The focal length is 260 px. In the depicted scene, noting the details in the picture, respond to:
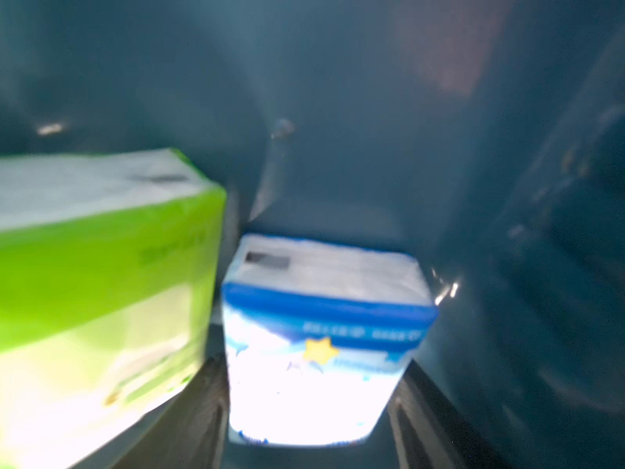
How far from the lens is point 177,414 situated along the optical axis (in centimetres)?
6.6

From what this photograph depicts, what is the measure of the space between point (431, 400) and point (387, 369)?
1.4 cm

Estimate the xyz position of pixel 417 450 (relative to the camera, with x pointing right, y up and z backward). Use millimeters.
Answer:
(31, -60, -82)

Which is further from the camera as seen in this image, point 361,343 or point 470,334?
point 470,334

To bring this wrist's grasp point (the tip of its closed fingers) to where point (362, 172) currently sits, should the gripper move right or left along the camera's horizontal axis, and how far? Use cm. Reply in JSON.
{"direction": "right", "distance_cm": 1.8}

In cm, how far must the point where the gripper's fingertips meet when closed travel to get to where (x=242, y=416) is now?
2.4

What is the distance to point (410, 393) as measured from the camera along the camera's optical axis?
0.078 metres

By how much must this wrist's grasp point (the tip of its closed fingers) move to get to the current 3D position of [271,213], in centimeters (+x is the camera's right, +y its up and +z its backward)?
(-0.8, 5.3, 2.0)

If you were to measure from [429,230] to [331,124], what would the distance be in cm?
4.2

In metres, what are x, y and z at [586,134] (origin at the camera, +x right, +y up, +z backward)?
(0.064, 0.022, -0.064)

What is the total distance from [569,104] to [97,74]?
0.110 m

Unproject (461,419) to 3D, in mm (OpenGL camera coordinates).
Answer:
(36, -42, -67)

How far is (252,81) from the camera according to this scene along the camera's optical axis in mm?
59

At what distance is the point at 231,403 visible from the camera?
81 millimetres

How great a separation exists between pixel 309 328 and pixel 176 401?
0.041 metres

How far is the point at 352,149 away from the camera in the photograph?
0.225ft

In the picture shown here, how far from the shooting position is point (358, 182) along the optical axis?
7.3cm

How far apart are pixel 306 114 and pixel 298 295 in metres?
0.041

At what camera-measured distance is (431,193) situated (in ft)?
0.246

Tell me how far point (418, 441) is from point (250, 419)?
0.166ft

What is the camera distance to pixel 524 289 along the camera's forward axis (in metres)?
0.078

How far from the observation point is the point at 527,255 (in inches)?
3.03

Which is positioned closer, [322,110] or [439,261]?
[322,110]
